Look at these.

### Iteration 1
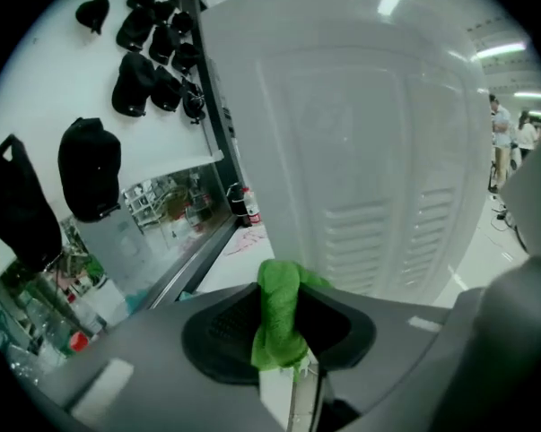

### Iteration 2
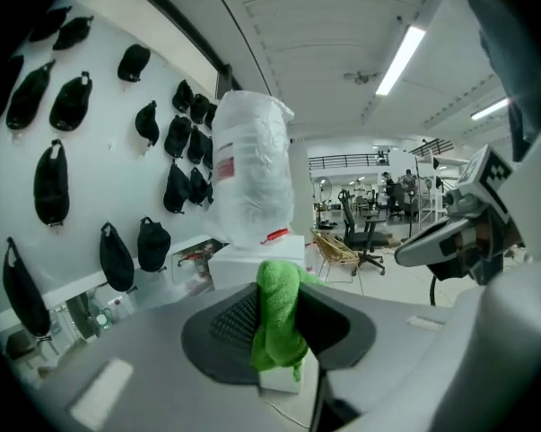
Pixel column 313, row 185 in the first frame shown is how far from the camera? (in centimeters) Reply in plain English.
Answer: About 8 cm from the camera.
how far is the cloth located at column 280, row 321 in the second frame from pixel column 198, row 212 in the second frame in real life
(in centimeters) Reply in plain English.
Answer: Best guess: 93 cm.
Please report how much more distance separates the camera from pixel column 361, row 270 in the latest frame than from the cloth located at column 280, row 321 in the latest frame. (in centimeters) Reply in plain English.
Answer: By about 143 cm.
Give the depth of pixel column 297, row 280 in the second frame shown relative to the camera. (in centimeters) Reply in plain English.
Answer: Close to 10 cm.
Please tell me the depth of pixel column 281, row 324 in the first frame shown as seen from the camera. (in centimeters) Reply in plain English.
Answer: It's 8 cm away.
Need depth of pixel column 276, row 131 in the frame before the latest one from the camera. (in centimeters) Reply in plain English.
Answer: The depth is 7 cm.
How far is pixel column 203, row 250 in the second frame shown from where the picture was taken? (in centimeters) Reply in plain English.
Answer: Its depth is about 105 cm.
